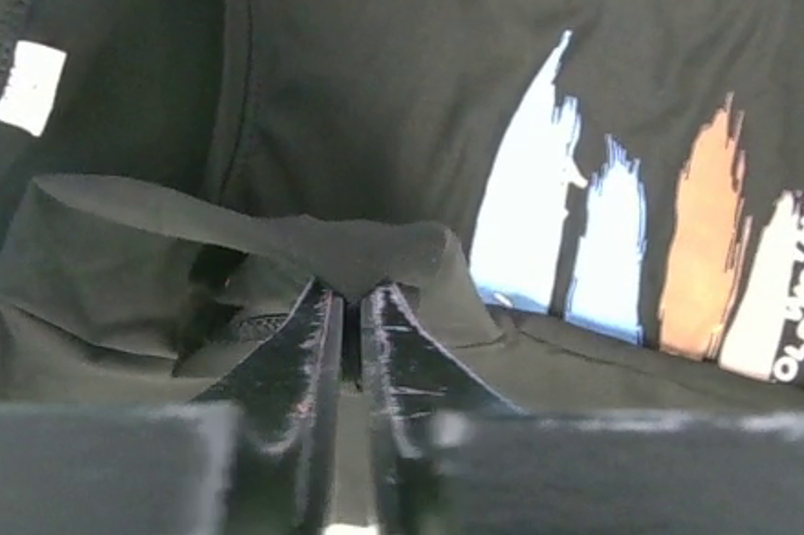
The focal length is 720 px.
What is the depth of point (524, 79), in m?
0.264
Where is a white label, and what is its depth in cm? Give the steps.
Location: (30, 94)
Edge pixels: (18, 126), (44, 46)
Apparent size = √((44 − 18)² + (126 − 46)²) = 84 px
Physical size ≈ 2.6 cm
Depth = focal length × physical size / apparent size = 720 × 2.6 / 84 = 22.3 cm
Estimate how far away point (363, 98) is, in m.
0.246
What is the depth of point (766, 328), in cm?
34.5
